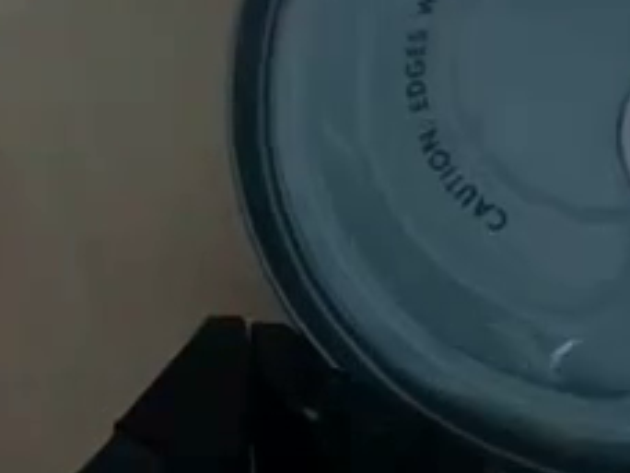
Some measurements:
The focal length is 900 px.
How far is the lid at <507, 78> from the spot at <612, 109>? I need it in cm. about 1.3 cm
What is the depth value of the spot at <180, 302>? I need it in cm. about 12.9 cm
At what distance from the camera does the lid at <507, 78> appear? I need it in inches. about 4.7 in
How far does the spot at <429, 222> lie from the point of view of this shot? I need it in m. about 0.118 m
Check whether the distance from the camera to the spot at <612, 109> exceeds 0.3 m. no
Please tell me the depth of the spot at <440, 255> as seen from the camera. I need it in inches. about 4.6 in
